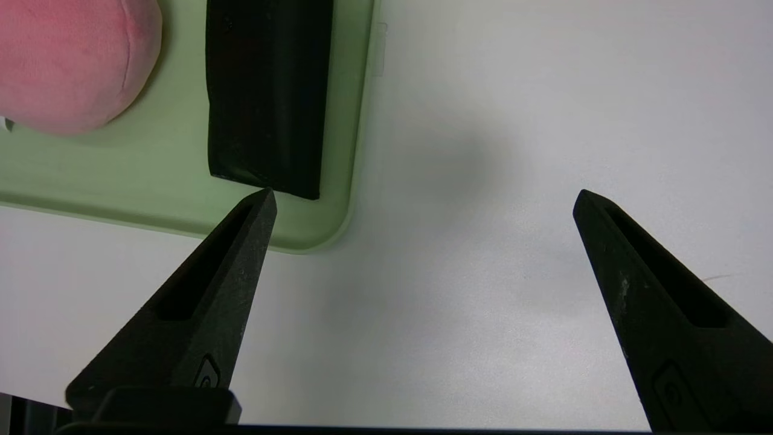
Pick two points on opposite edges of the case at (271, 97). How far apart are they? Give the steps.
Actual size ≈ 6.5 cm
Opposite edges: (208, 94), (326, 100)
Size in pixels = √((326 − 208)² + (100 − 94)²) = 118 px
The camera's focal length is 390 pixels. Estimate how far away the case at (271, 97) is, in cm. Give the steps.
Depth = focal length × actual size ÷ size in pixels = 390 × 6.5 ÷ 118 = 21.5 cm
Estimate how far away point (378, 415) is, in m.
0.243
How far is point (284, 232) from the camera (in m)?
0.242
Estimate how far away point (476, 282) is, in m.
0.228
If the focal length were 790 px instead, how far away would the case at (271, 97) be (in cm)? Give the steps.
Depth = focal length × actual size ÷ size in pixels = 790 × 6.5 ÷ 118 = 43.5 cm
